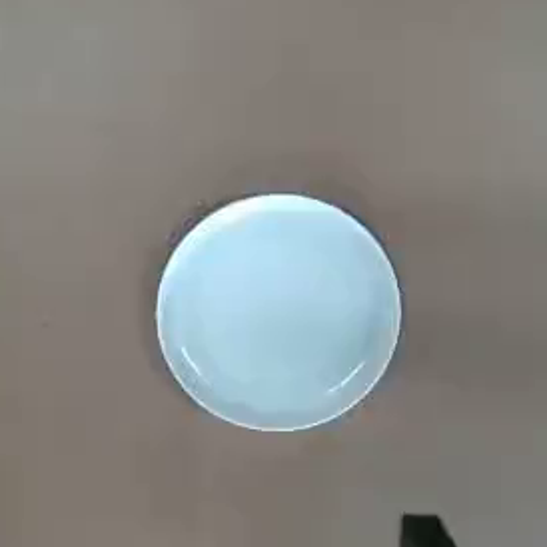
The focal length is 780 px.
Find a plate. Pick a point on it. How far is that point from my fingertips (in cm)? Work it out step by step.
Where the fingertips would meet: at (175, 526), depth ≈ 15.6 cm
Plate: at (278, 298), depth ≈ 59.5 cm
Forward = object depth − fingertip depth = 59.5 − 15.6 = 43.9 cm
Right of the fingertips ≈ 5.5 cm
Down from the fingertips ≈ -3.2 cm
Total distance = √(forward² + right² + down²) = √(43.9² + 5.5² + (-3.2)²) = 44.4 cm
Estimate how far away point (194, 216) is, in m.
0.594
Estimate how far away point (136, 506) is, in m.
0.639
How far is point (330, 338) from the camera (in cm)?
60.0
